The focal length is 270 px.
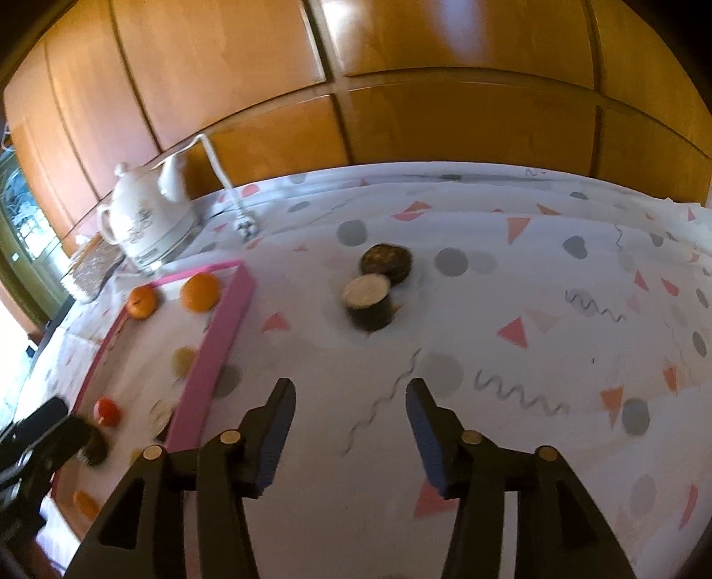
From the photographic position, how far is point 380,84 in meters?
0.27

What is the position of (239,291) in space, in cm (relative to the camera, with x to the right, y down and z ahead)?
(-9.7, -1.7, 22.9)

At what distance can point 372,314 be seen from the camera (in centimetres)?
18.7

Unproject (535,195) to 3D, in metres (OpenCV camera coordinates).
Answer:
(0.238, -0.147, 0.266)

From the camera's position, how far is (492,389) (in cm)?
14.9

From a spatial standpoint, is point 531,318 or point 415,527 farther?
point 531,318

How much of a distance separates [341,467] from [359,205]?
11.20 inches

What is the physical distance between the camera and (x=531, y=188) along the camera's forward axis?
0.28m

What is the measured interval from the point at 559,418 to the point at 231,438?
0.17m

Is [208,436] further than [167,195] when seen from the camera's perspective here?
No

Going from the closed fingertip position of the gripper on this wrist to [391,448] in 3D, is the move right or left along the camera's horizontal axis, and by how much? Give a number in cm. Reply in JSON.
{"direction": "right", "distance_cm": 2.3}

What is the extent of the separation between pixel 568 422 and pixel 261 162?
50.7 centimetres

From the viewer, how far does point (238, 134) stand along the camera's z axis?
1.170 feet

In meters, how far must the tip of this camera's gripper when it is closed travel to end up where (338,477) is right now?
0.06

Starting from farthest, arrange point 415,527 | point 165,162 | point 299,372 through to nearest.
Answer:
point 165,162, point 299,372, point 415,527

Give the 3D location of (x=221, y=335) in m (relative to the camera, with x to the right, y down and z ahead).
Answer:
(-0.100, 0.020, 0.199)

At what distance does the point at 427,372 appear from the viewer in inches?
6.61

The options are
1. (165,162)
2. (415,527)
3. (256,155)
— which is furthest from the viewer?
(256,155)

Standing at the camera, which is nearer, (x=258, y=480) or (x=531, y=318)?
(x=258, y=480)

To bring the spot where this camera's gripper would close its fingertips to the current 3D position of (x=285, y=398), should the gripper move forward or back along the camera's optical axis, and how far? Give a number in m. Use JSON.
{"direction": "back", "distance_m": 0.027}

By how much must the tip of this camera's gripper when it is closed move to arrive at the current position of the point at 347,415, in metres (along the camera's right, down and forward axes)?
(-0.002, 0.027, 0.029)

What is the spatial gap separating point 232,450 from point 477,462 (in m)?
0.07

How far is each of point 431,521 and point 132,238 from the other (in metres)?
0.50

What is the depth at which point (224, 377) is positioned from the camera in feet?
0.63

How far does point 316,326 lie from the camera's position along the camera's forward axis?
0.21 metres

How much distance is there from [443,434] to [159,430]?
0.17 m

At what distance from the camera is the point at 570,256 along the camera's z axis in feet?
0.65
